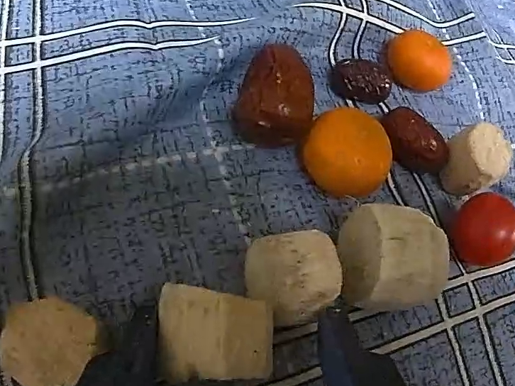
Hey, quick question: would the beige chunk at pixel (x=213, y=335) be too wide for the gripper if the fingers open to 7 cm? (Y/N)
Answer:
N
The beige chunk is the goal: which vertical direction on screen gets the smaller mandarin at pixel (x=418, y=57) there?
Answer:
down
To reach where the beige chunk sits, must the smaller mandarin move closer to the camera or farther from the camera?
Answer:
closer
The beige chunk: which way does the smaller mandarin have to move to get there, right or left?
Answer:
left
